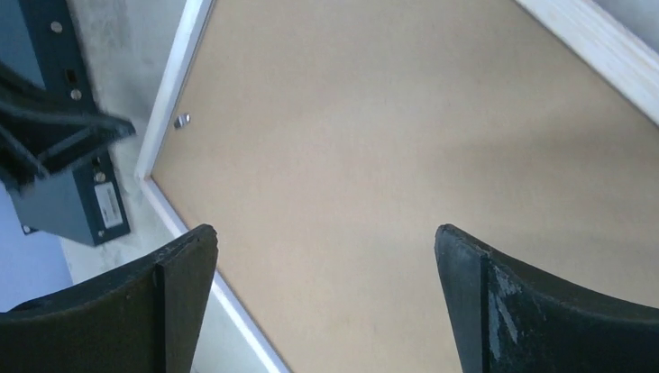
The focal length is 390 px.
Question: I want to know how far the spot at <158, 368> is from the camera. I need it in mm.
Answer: approx. 97 mm

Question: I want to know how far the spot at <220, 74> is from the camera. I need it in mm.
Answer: approx. 292 mm

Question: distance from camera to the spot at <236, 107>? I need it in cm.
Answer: approx. 29.2 cm

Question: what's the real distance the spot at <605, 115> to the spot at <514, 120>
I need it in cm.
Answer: approx. 3.6 cm

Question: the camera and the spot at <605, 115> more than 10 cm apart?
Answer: yep

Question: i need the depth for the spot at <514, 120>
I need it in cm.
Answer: approx. 18.6 cm

